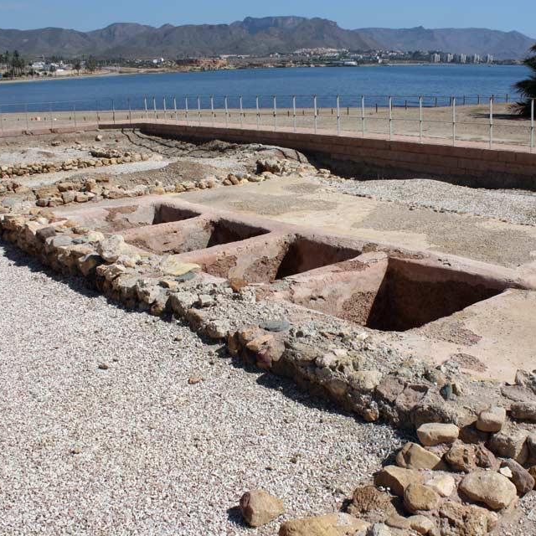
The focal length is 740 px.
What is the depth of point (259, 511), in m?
3.87
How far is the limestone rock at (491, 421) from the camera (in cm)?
442.6
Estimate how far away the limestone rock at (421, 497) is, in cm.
385.5
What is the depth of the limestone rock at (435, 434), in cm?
440.2
